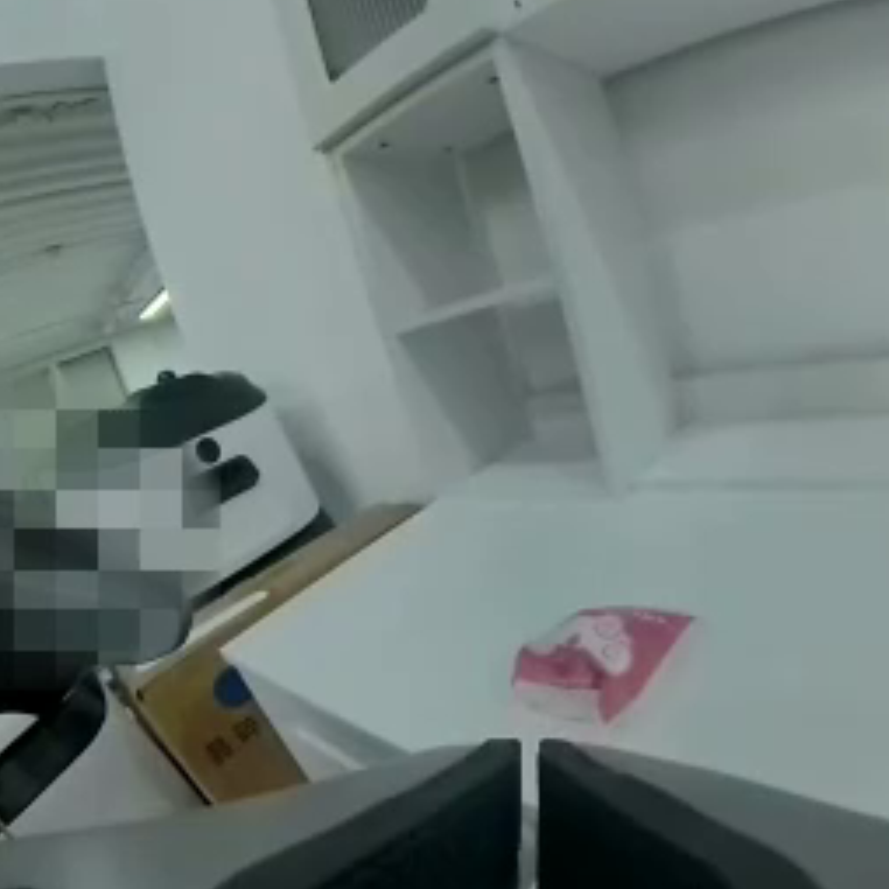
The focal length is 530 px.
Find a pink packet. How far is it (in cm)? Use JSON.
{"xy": [600, 656], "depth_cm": 31.1}
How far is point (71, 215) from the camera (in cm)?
269.5
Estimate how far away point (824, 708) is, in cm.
26.0
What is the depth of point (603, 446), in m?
0.58
